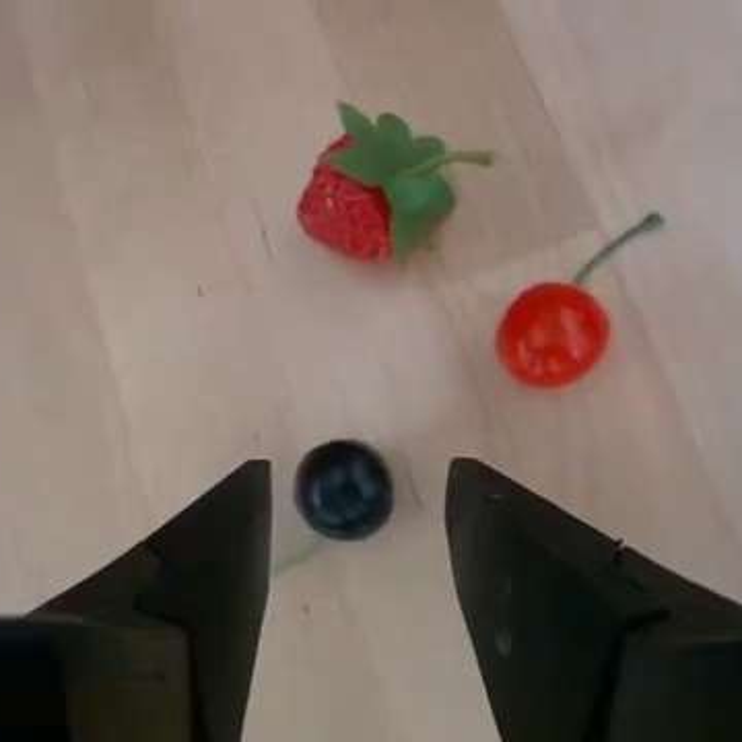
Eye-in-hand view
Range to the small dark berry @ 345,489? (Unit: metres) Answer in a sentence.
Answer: The small dark berry @ 345,489 lies at roughly 0.154 metres from the camera.
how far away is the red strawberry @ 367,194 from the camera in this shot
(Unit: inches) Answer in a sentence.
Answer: In camera coordinates, the red strawberry @ 367,194 has a depth of 6.1 inches.
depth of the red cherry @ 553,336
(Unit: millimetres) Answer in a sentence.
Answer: The red cherry @ 553,336 sits 145 millimetres from the camera.
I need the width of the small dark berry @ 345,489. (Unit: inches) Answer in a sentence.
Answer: Side to side, the width of the small dark berry @ 345,489 is about 0.9 inches.
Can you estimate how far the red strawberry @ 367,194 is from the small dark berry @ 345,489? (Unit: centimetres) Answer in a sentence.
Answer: The actual distance between the small dark berry @ 345,489 and the red strawberry @ 367,194 is close to 6.8 centimetres.
